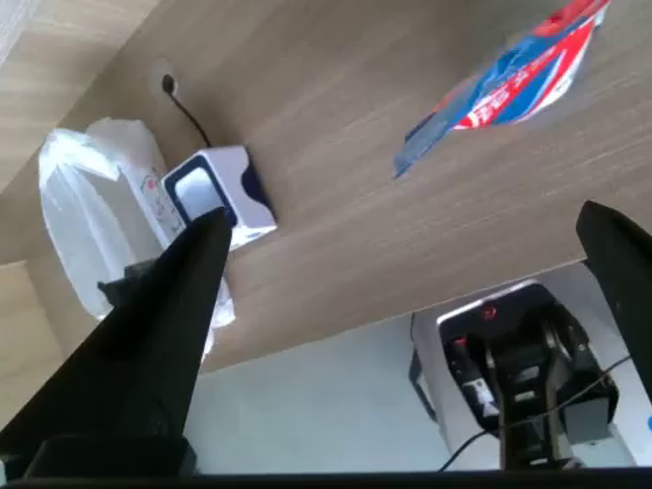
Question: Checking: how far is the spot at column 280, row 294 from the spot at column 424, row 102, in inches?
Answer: 11.4 in

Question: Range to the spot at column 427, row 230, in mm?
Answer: 438 mm

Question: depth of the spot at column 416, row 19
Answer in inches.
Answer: 15.8 in

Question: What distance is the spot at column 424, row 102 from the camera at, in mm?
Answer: 414 mm

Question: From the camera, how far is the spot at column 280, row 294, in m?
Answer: 0.563 m

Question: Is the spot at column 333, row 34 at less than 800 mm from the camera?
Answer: yes

